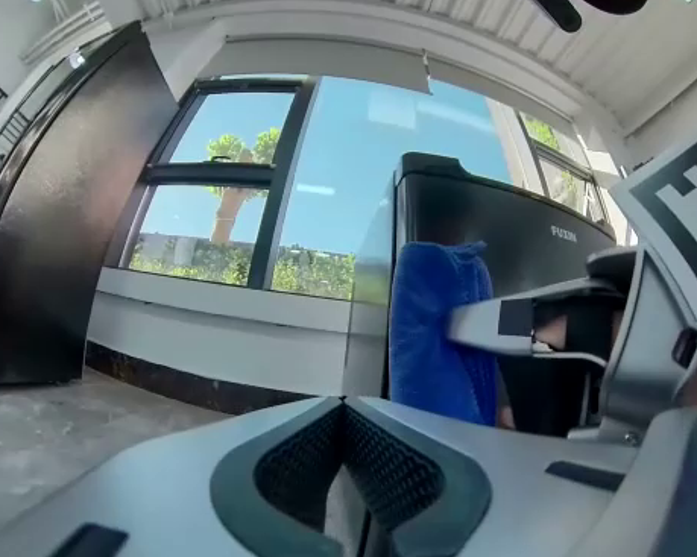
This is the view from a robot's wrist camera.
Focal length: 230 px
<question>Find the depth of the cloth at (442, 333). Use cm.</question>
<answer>Somewhere near 15.5 centimeters.</answer>
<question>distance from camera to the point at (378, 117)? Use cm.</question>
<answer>Roughly 159.1 centimeters.</answer>
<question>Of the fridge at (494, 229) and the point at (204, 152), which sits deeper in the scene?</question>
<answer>The more distant is the point at (204, 152).</answer>
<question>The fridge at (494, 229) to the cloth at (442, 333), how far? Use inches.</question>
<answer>Just about 5.5 inches.</answer>
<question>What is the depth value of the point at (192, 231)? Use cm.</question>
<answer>I'd say 111.2 centimeters.</answer>
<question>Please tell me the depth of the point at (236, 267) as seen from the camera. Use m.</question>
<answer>Around 1.085 meters.</answer>
